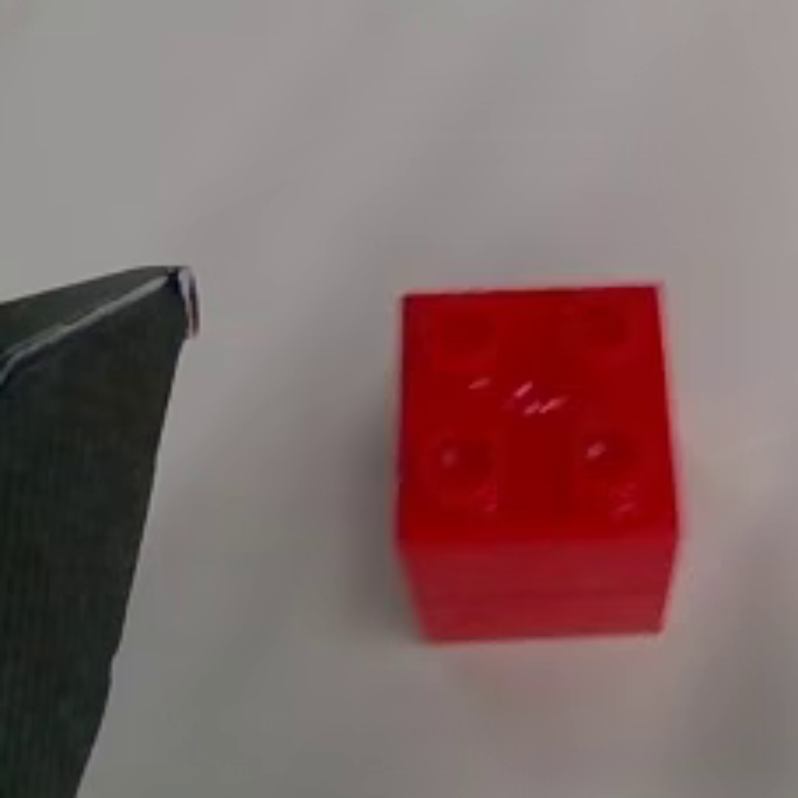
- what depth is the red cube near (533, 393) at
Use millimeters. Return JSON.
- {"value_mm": 151}
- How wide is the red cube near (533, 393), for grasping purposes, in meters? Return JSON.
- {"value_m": 0.029}
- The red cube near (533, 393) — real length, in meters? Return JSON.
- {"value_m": 0.042}
